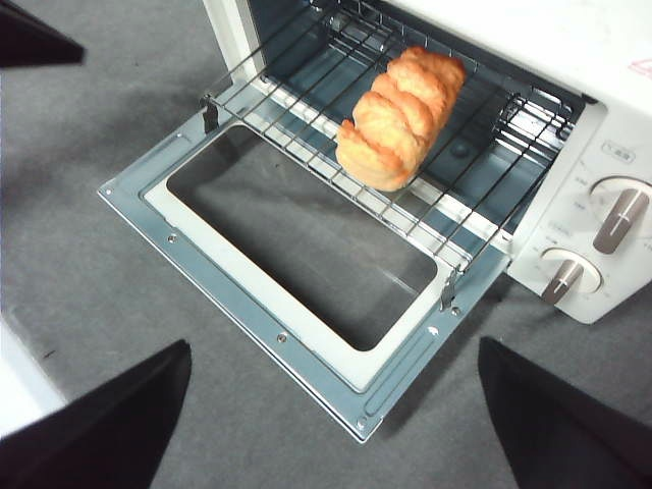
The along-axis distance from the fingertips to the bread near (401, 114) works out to 8.4 inches.
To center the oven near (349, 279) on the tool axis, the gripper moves 0.5 inches to the right and 3.7 inches down.
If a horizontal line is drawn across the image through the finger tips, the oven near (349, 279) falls above it.
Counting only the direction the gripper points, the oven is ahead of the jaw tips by 9.4 inches.
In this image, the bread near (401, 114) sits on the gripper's right.
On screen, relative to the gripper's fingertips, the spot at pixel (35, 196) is higher.
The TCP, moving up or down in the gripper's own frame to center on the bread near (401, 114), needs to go 1.6 inches up.
